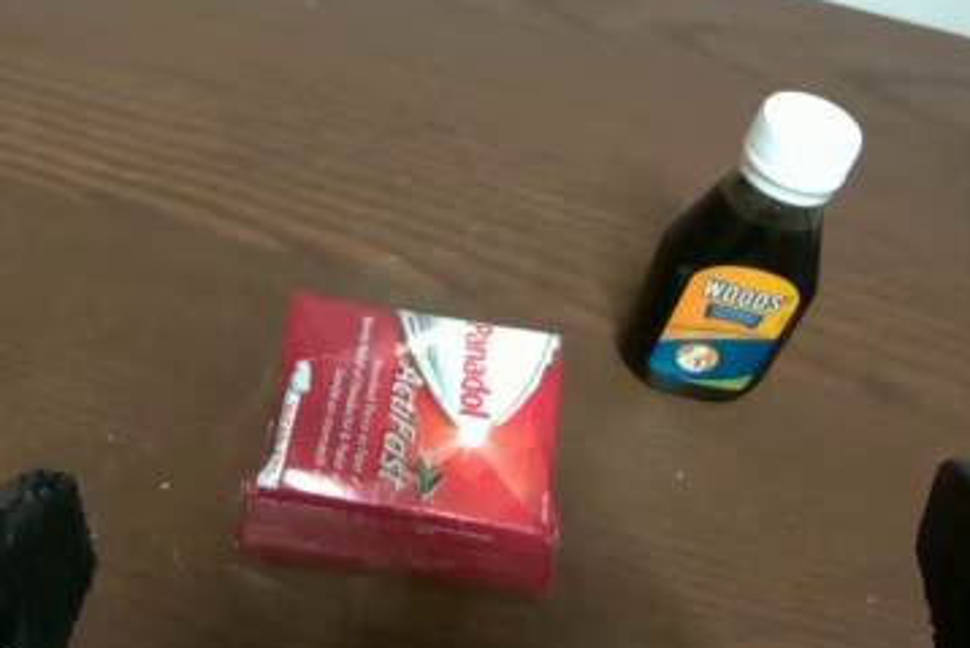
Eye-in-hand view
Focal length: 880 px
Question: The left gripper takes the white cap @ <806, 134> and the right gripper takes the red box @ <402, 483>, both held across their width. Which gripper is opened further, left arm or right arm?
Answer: right arm

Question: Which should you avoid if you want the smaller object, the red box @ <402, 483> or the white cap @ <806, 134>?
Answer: the red box

